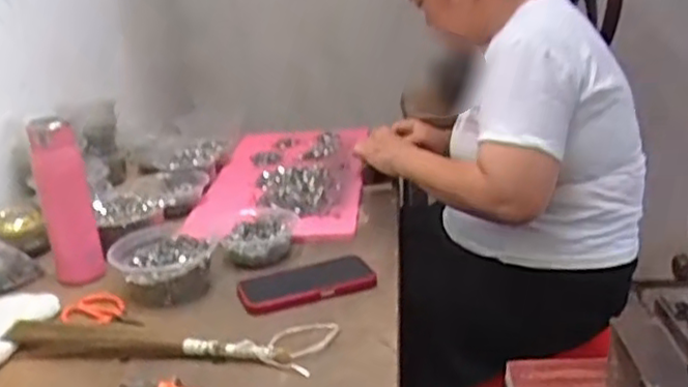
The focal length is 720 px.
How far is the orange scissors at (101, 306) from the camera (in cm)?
87.6
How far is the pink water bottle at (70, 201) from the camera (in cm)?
94.9
